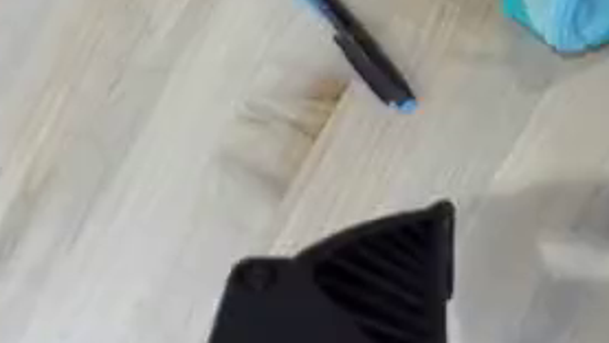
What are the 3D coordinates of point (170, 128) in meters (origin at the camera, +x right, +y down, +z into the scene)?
(-0.071, -0.024, 0.460)

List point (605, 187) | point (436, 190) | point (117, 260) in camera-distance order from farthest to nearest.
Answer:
point (117, 260) → point (436, 190) → point (605, 187)

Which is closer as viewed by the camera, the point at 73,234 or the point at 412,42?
the point at 412,42

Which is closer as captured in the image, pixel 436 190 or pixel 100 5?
pixel 436 190

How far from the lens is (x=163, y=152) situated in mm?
460

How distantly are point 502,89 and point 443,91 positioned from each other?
31 mm

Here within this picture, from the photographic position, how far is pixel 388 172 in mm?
414

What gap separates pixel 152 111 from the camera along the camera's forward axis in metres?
0.465

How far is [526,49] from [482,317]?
0.137m

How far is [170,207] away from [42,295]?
8.9cm

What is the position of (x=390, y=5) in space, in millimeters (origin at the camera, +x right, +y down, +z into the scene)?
(46, -88, 421)

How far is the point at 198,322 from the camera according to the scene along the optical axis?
0.444 meters

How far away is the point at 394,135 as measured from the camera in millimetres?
414

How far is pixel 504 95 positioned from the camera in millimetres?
395

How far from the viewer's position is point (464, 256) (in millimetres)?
395

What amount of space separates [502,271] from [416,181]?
0.063m

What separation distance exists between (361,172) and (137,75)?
141 millimetres

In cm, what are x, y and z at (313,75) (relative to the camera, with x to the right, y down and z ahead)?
(0.6, -5.1, 43.3)

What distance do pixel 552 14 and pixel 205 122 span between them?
7.93 inches

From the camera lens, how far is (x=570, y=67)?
384 mm

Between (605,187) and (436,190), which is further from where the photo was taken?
(436,190)

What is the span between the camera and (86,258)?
1.545ft

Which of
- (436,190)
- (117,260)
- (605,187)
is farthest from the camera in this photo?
(117,260)
